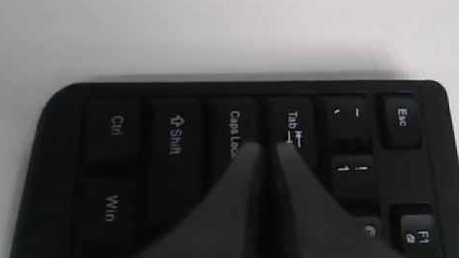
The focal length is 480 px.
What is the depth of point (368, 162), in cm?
15.8
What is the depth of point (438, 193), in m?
0.159
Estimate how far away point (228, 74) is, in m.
0.185
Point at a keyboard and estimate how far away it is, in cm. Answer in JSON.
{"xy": [128, 155], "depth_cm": 15.0}
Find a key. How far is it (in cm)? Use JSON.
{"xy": [176, 185], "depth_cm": 14.9}
